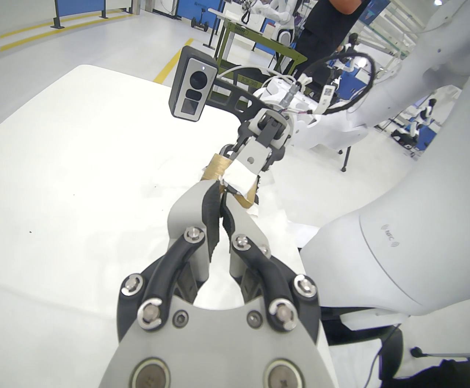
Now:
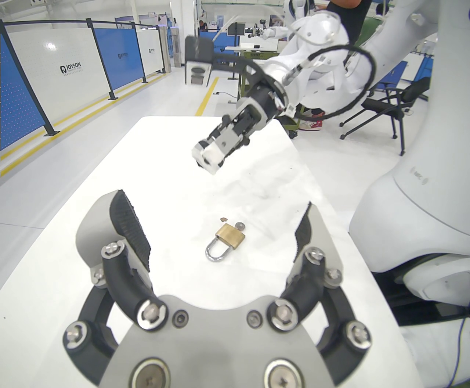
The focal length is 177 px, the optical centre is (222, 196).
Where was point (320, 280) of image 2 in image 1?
on the gripper
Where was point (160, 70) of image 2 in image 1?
[125, 9]
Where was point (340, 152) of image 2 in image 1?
[295, 156]
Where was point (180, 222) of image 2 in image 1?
[108, 250]
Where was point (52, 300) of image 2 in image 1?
out of view
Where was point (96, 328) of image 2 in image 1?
on the gripper
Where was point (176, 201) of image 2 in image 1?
[106, 212]
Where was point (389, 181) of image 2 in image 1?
[354, 225]
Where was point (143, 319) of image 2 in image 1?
on the gripper
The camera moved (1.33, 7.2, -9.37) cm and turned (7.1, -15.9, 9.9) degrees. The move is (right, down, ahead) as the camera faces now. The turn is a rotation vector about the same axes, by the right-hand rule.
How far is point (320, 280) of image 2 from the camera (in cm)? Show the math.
Match in image 1: it moves with the camera, so can't triangulate
Depth ≈ 7.5 cm
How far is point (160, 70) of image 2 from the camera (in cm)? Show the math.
Match in image 1: (125, 9)
Lens distortion: too large to triangulate
Depth ≈ 476.8 cm
